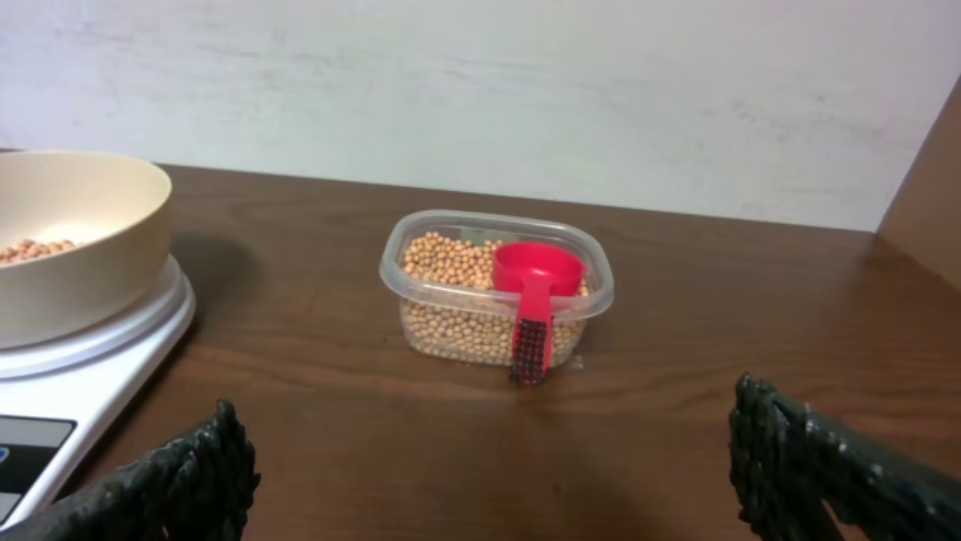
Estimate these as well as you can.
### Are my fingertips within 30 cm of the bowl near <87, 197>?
no

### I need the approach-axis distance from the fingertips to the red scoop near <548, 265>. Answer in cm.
25.4 cm

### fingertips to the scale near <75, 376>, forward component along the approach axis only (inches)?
6.0 in

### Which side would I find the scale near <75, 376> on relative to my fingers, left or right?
left

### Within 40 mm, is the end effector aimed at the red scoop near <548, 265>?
no

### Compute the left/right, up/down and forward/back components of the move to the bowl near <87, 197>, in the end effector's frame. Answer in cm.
left: 28.7 cm; down: 2.9 cm; forward: 27.0 cm

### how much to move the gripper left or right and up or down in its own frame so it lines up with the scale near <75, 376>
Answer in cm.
left: 23.0 cm; down: 10.0 cm

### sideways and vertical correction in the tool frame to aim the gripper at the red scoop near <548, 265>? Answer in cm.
right: 5.1 cm; down: 7.5 cm

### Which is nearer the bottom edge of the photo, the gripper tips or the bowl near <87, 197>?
the gripper tips

